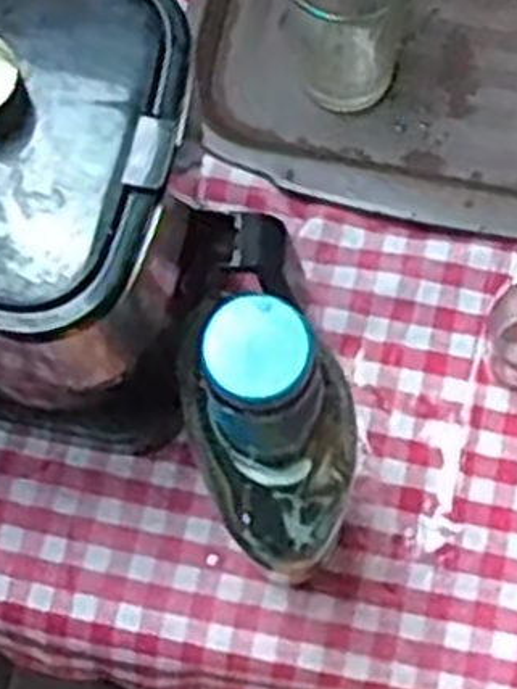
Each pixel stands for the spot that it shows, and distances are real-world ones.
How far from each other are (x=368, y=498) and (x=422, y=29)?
0.26 metres

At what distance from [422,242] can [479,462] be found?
0.12 meters

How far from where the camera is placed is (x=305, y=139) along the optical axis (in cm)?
63.1

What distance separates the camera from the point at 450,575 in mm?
579

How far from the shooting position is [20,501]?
595mm

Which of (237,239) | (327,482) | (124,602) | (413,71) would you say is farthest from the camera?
(413,71)

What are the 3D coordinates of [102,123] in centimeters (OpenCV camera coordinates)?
(-5.0, -7.2, 37.6)

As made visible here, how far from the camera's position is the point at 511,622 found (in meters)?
0.57

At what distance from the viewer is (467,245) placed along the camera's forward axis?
61.2 centimetres

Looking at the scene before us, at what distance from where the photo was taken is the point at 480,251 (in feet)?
2.01

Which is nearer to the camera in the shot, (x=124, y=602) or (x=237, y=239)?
(x=237, y=239)

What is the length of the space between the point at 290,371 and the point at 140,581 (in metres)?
0.30

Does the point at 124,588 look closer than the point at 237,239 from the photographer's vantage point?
No

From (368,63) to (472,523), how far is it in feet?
0.83

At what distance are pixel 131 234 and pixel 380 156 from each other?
0.942ft

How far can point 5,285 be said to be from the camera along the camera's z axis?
0.36 metres

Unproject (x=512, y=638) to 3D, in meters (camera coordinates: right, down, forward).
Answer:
(0.123, 0.142, 0.569)

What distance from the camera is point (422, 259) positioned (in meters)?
0.61

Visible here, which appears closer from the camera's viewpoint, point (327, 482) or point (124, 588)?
point (327, 482)

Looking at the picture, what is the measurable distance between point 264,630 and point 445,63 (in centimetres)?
31.9

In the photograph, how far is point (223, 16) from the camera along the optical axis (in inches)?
25.55

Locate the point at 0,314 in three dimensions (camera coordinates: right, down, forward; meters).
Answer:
(-0.080, -0.009, 0.365)

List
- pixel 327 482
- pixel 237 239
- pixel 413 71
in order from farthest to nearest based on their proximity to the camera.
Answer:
pixel 413 71 > pixel 237 239 > pixel 327 482
